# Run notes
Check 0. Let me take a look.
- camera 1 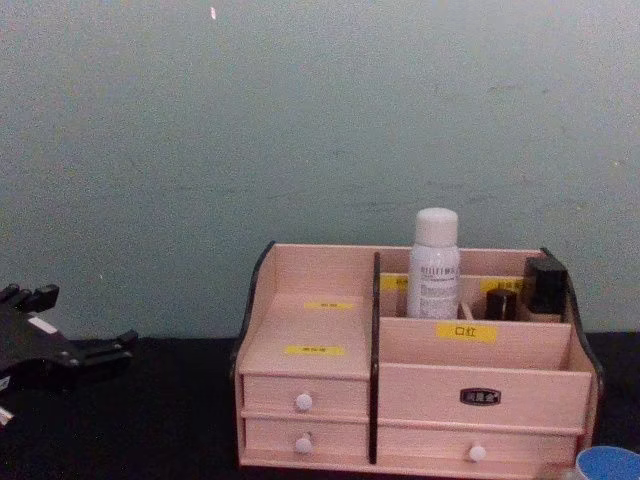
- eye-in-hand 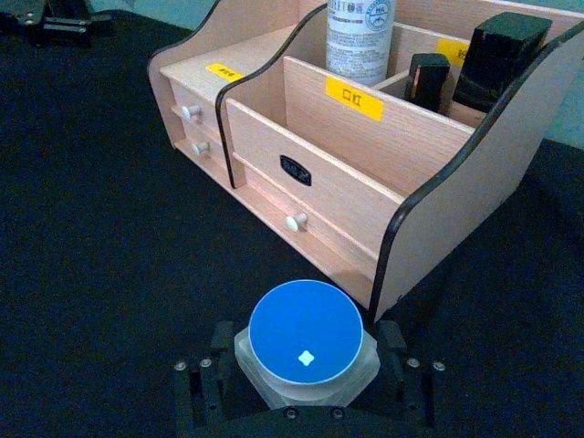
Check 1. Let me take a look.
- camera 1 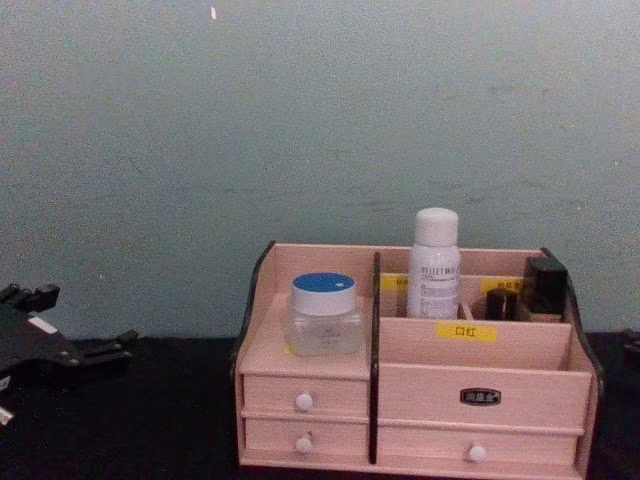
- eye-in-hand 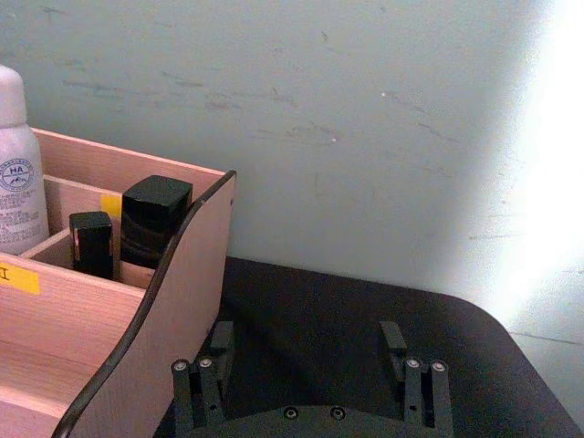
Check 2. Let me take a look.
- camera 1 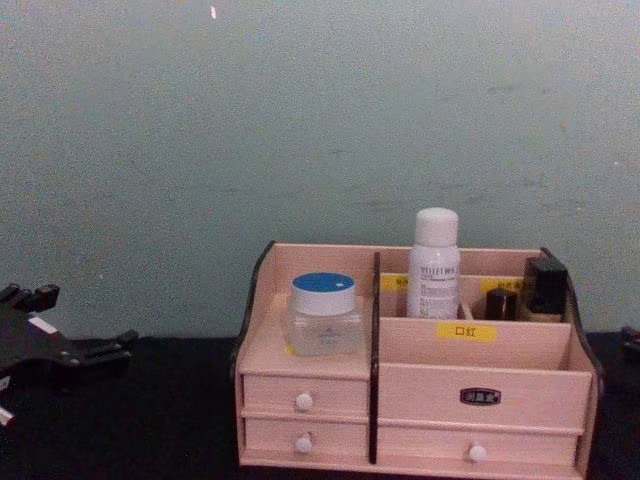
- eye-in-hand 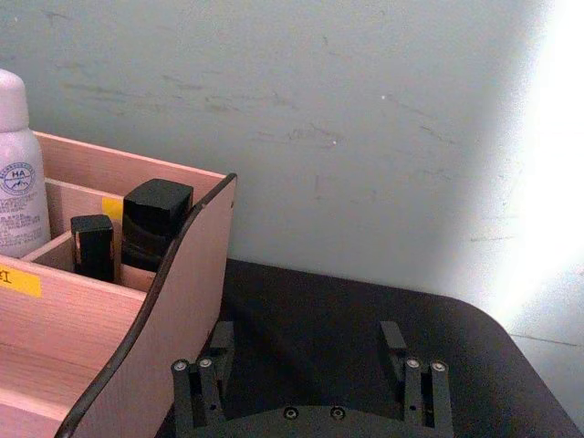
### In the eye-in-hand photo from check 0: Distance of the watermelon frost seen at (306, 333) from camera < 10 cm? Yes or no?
no

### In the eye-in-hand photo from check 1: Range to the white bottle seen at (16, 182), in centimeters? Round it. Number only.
19

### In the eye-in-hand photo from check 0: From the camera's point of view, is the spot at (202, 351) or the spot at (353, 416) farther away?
spot at (202, 351)

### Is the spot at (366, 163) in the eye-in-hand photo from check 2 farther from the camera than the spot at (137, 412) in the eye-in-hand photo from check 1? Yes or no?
yes

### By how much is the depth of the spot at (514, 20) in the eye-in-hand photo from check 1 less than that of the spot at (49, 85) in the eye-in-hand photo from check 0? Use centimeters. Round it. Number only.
21

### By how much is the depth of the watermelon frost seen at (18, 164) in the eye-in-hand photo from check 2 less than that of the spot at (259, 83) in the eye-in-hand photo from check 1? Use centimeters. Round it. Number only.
15

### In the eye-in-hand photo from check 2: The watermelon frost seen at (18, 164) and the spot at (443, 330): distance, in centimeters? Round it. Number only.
39

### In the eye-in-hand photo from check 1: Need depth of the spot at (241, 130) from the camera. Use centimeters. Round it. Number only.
36

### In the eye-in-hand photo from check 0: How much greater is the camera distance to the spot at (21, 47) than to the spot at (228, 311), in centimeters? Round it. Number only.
41

